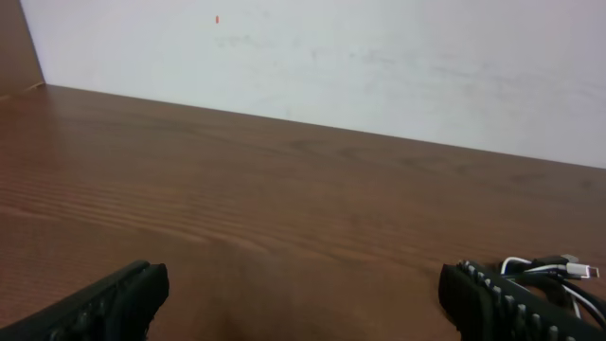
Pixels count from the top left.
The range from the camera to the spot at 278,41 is 544 mm.
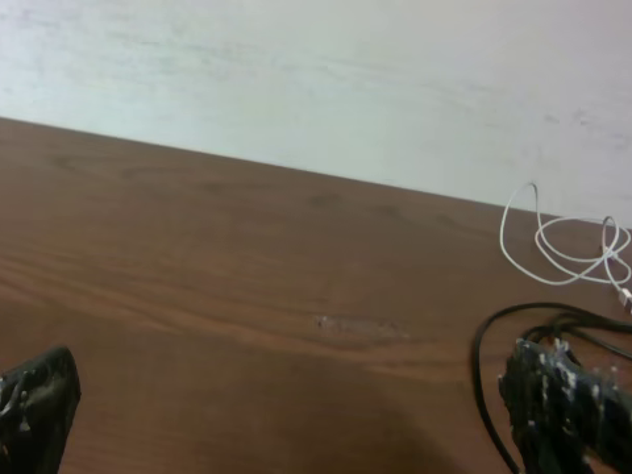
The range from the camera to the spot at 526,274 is 481 mm.
